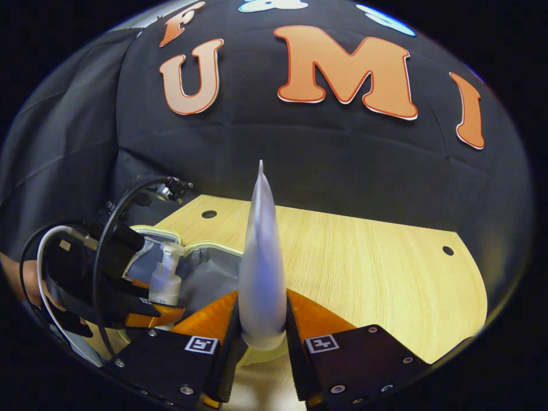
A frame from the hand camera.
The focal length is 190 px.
**For the log: distance between the table seen at [377, 274] and the surface at [173, 134] (mm)? No need to be exact.**
765

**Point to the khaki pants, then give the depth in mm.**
Not in frame.

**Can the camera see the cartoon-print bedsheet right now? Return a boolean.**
False

